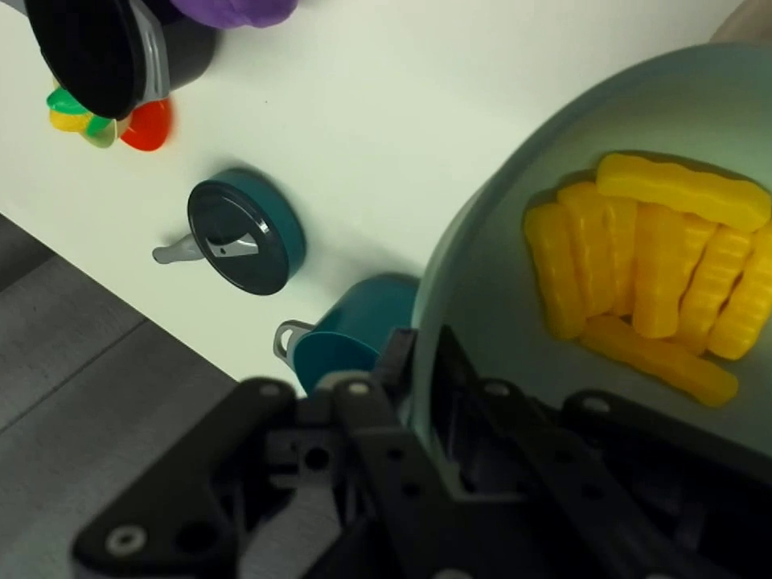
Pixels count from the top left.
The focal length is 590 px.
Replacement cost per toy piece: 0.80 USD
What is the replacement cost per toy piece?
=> 0.80 USD per piece
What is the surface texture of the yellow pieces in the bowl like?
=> They have wavy, ridged sides like crinkle-cut fries.
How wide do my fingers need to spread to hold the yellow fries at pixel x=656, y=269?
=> roughly 7.9 cm
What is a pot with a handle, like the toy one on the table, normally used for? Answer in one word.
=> Cooking
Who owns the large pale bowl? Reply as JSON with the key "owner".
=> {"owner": "can't tell from the photo"}
